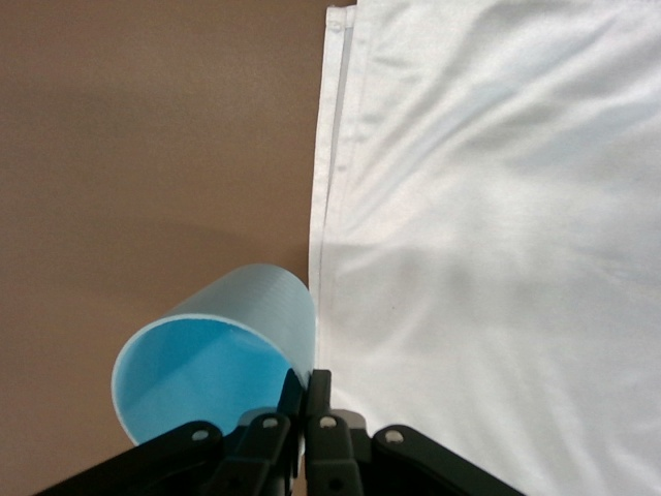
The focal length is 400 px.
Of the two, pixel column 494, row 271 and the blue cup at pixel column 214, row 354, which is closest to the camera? The blue cup at pixel column 214, row 354
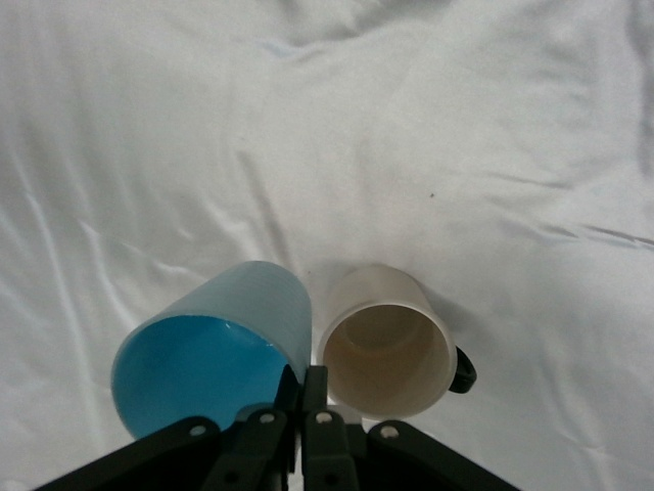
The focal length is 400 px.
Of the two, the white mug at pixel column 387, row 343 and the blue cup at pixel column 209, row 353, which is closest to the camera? The blue cup
